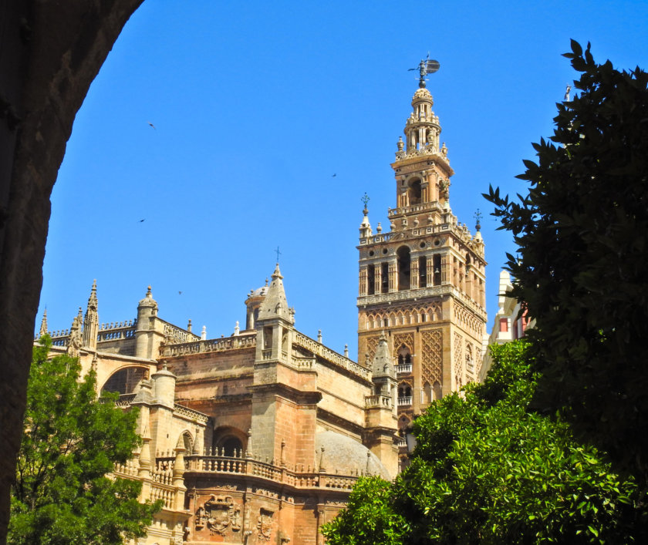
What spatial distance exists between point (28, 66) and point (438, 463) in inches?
607

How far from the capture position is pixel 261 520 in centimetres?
3575

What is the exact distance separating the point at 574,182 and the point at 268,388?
32167 mm

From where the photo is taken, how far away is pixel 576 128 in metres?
7.90

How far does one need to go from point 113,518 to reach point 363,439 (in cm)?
2579

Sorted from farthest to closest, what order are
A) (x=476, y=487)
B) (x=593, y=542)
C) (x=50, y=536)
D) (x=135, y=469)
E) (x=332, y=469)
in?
(x=332, y=469), (x=135, y=469), (x=50, y=536), (x=476, y=487), (x=593, y=542)

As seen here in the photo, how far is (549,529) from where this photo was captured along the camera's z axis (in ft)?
41.8

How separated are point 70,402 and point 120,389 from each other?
81.7 ft

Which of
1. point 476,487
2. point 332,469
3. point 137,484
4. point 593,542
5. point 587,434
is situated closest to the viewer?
point 587,434

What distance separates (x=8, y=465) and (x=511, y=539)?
10.4 m

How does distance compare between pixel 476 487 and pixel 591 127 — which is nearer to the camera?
pixel 591 127

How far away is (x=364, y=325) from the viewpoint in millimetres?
74875

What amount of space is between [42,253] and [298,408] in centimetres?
3508

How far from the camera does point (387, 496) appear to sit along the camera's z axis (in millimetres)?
22297

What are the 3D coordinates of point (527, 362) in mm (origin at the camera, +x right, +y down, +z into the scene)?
(2075, 921, 9180)

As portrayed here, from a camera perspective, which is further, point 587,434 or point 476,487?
point 476,487

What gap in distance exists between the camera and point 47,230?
567cm

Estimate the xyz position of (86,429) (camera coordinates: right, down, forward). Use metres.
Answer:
(-5.68, 3.77, 21.55)

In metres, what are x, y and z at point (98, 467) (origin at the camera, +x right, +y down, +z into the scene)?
(-5.36, 4.64, 21.36)

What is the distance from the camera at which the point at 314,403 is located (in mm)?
40125

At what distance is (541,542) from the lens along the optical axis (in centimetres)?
1280

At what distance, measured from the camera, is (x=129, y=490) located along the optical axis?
22625 mm

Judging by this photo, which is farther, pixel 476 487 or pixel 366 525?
pixel 366 525
